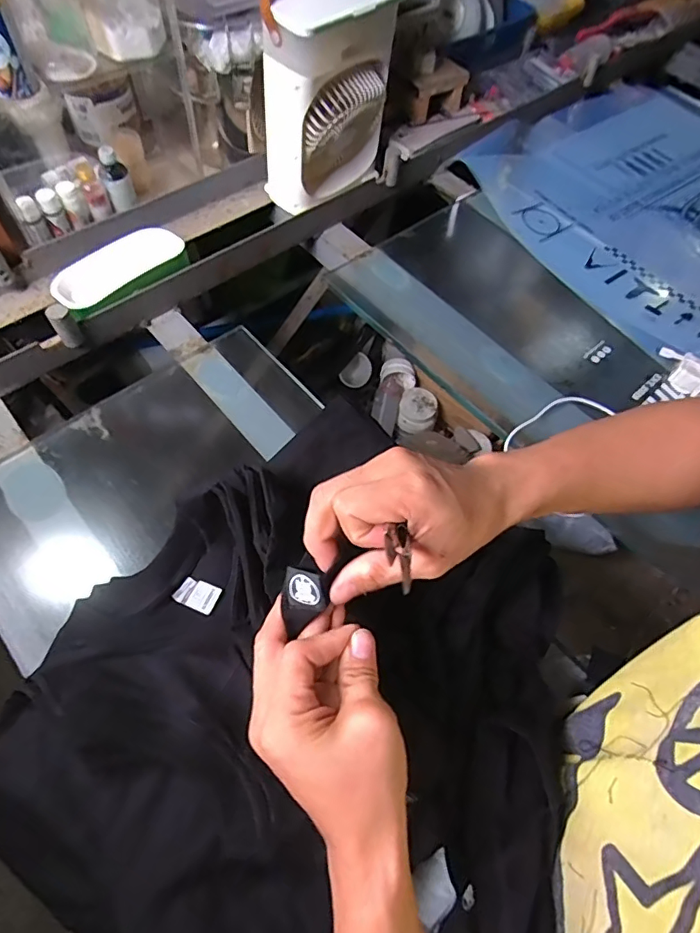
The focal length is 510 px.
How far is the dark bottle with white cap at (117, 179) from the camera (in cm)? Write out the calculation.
Edge pixels: (102, 145), (128, 209)
True size ≈ 9.8 cm
Apparent size = √((128 − 102)² + (209 − 145)²) = 69 px
Distance = focal length × true size ÷ apparent size = 510 × 9.8 ÷ 69 = 72.4 cm
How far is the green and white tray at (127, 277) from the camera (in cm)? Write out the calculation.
Edge pixels: (56, 301), (181, 238)
True size ≈ 18.8 cm
Apparent size = √((181 − 56)² + (301 − 238)²) = 140 px
Distance = focal length × true size ÷ apparent size = 510 × 18.8 ÷ 140 = 68.5 cm
